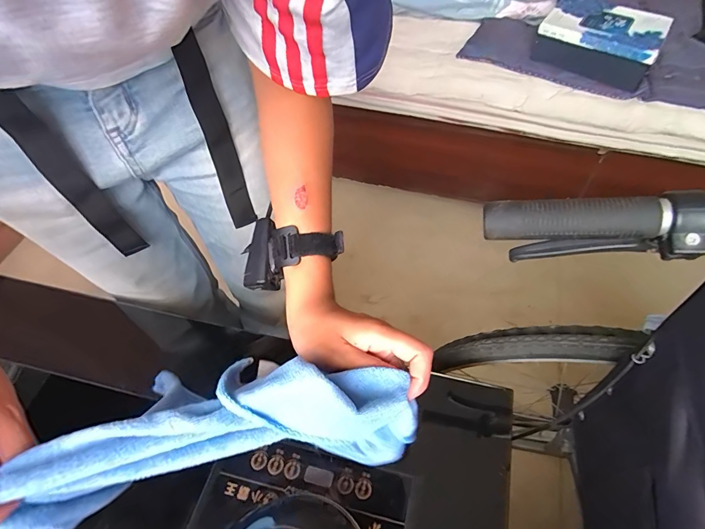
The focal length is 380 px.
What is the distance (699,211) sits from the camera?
205 mm

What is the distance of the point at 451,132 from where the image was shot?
1.15 meters

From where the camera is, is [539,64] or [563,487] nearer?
[563,487]

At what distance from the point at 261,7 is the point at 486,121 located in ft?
2.66

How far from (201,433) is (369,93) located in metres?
0.95

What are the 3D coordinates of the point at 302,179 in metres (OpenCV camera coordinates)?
(-0.044, -0.077, 0.351)

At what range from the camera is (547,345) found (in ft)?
1.59

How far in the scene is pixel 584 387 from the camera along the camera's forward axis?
2.139ft

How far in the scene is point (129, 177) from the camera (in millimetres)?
453

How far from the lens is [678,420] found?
0.911 feet

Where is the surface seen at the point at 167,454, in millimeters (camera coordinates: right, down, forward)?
(-126, 131, 275)

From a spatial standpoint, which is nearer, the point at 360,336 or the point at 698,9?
the point at 360,336

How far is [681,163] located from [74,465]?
1190 mm

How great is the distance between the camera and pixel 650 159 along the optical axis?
0.88 m

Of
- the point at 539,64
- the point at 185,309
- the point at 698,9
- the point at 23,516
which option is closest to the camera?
the point at 23,516

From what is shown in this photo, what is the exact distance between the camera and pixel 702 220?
208 millimetres

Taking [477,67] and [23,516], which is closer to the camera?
[23,516]

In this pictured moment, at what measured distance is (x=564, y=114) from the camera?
33.48 inches

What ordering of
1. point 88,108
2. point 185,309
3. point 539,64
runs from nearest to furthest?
point 88,108 → point 185,309 → point 539,64

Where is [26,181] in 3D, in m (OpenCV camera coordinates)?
(-0.329, -0.084, 0.413)

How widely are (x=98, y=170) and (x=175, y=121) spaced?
0.10 meters

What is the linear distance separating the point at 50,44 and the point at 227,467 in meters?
0.41

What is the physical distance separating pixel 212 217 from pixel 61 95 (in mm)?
206
